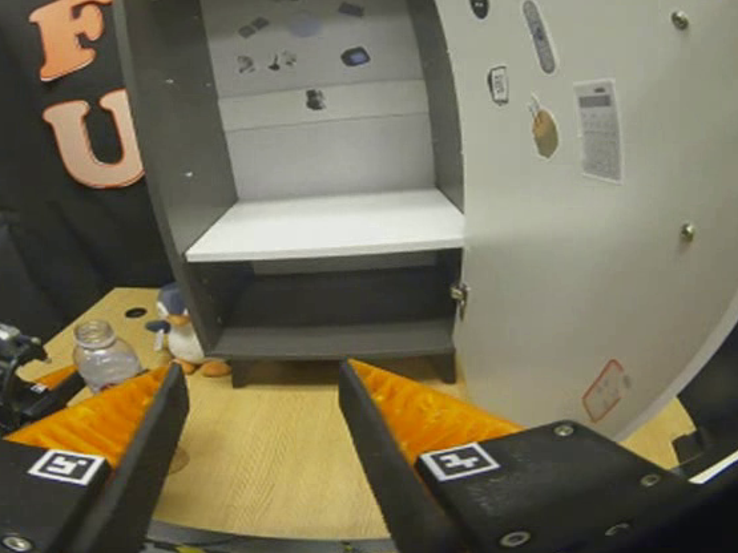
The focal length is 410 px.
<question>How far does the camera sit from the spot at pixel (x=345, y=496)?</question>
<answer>47.4 cm</answer>
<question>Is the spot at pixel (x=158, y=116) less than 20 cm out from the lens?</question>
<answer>no</answer>
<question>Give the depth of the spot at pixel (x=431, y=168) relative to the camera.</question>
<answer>81.6 cm</answer>
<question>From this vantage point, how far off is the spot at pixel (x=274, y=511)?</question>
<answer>44.4 cm</answer>
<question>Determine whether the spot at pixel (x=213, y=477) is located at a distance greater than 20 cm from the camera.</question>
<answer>yes</answer>
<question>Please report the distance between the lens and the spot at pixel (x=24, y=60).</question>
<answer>51.4 cm</answer>
